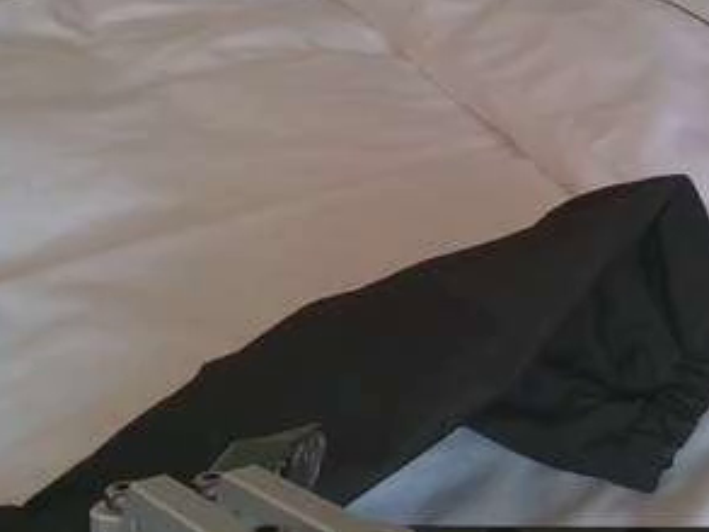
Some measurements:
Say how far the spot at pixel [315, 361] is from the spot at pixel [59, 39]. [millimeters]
790 mm

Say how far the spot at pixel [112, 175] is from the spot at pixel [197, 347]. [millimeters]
243 mm

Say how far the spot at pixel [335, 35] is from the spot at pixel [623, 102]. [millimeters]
422 mm

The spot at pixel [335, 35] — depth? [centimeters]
97.6 cm

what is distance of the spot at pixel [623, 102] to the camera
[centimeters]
62.7 cm

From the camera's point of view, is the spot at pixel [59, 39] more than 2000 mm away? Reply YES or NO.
NO

